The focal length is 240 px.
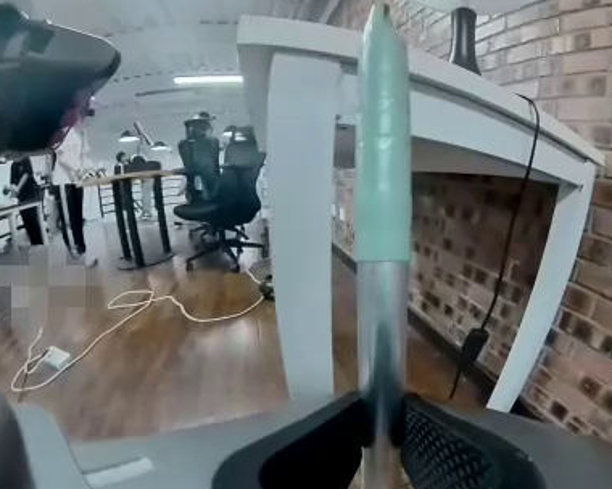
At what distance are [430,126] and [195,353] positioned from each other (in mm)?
1083

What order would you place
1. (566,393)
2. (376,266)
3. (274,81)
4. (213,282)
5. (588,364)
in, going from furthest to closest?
(213,282) → (566,393) → (588,364) → (274,81) → (376,266)

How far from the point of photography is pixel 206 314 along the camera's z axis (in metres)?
1.237

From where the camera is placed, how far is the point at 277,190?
18.0 cm

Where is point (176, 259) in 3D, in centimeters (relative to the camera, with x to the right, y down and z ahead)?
(-115.8, 11.3, 217.6)

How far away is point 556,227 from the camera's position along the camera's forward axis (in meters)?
0.297

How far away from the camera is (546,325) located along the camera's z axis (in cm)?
31.9

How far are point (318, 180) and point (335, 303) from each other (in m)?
1.161

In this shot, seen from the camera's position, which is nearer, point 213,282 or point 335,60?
point 335,60

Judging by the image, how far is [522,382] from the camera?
364 millimetres

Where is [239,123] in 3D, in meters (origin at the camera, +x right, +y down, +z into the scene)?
(-1.598, -2.726, 5.493)

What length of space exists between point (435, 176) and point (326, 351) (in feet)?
2.653

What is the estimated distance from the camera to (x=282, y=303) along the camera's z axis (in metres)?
0.202

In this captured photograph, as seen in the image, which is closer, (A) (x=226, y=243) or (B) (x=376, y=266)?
(B) (x=376, y=266)

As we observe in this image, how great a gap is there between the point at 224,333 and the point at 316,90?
1.095 meters

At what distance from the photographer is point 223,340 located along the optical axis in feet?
3.339

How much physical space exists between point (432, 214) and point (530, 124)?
2.158 ft

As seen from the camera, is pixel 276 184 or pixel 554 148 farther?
pixel 554 148

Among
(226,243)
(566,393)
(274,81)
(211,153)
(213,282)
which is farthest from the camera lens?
(211,153)

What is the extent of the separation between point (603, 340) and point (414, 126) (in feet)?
1.908

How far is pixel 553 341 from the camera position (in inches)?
13.58

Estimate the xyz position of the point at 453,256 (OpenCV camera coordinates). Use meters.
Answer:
(0.492, 0.032, 0.717)

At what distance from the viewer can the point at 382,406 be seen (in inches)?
3.32
